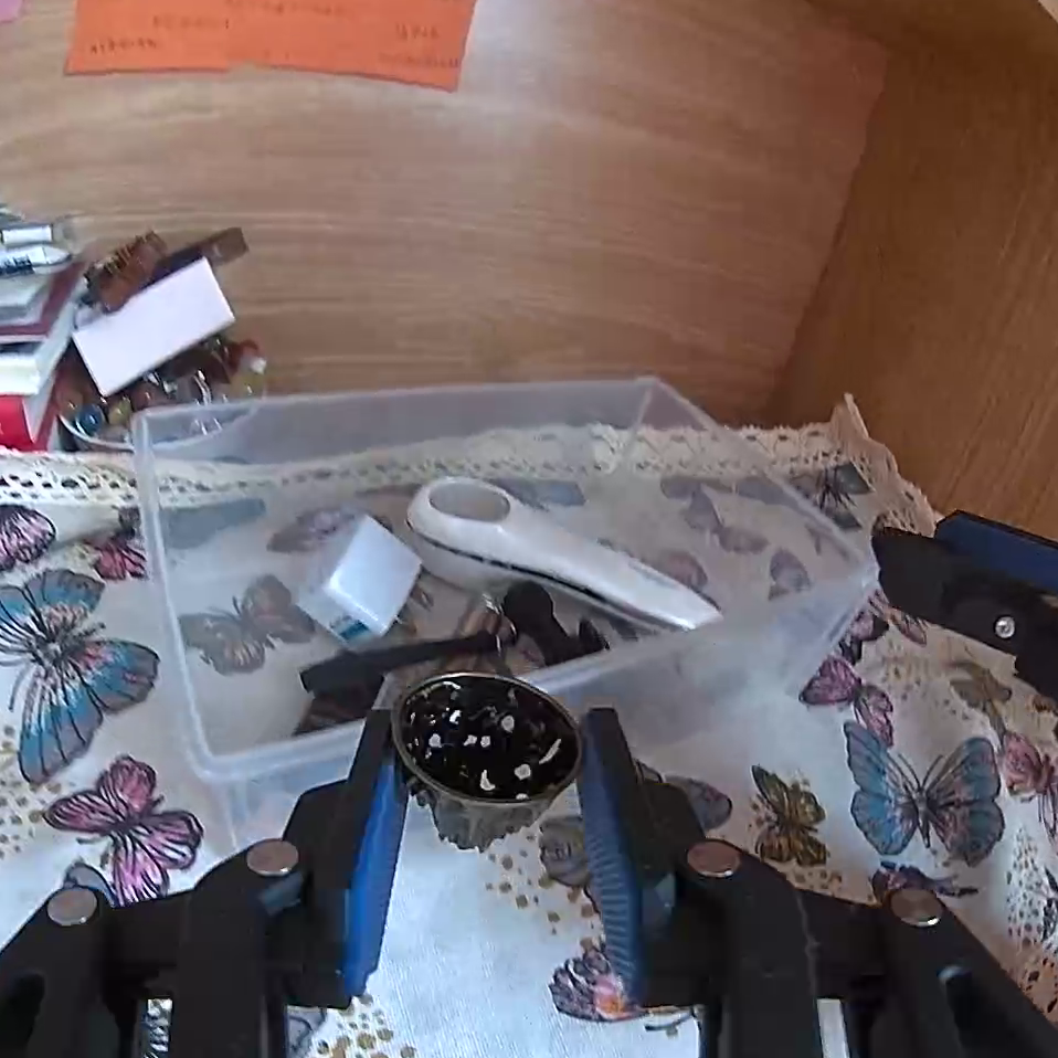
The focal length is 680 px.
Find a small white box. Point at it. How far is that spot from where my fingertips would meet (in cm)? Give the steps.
Where the fingertips would meet: pixel (495, 736), depth ~ 13.1 cm
Small white box: pixel (357, 591), depth ~ 22.7 cm
Forward = object depth - fingertip depth = 22.7 - 13.1 = 9.6 cm
Right of the fingertips ~ -4.7 cm
Down from the fingertips ~ -2.4 cm
Straight-line distance = sqrt(forward**2 + right**2 + down**2) = sqrt(9.6**2 + (-4.7)**2 + (-2.4)**2) = 11.0 cm
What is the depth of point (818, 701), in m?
0.28
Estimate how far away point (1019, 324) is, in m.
0.31
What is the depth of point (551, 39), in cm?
29.1
